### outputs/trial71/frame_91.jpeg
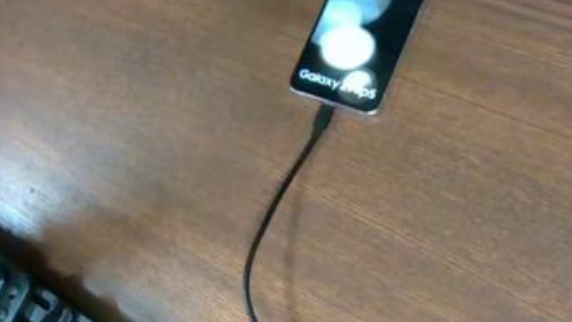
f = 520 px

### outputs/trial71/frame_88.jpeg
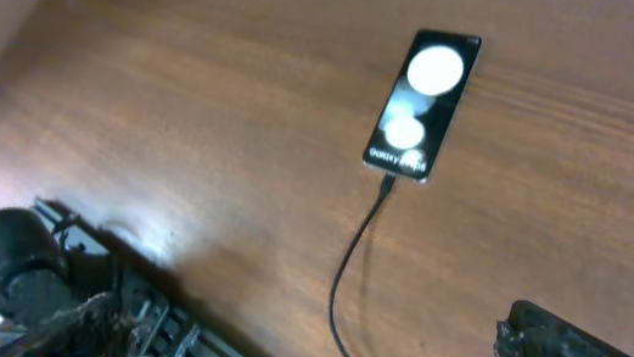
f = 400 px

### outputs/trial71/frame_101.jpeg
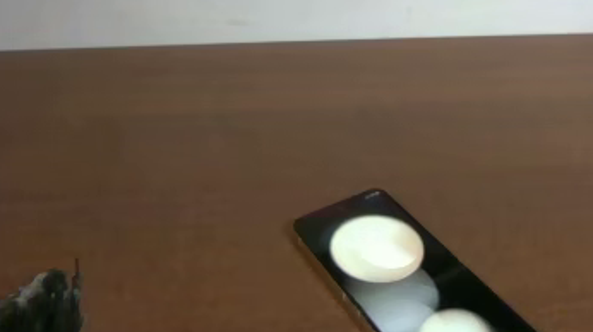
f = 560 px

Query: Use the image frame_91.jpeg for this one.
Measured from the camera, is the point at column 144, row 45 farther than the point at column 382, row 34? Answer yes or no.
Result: yes
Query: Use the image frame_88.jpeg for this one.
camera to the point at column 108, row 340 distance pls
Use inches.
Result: 3.5 inches or so.
